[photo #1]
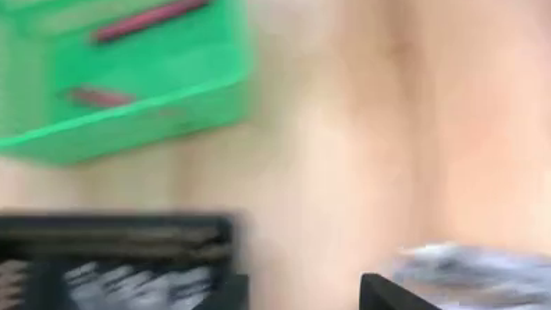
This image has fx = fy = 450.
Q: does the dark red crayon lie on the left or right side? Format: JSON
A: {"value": "left"}
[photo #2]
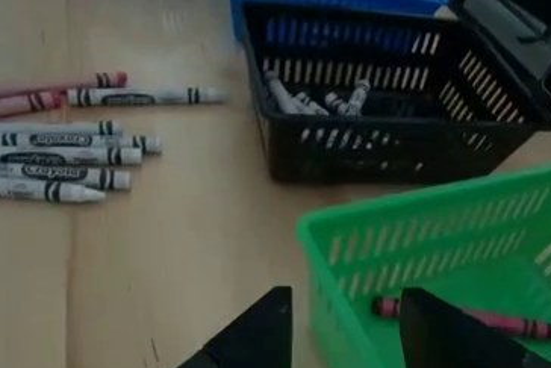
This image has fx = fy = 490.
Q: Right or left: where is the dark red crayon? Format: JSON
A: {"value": "right"}
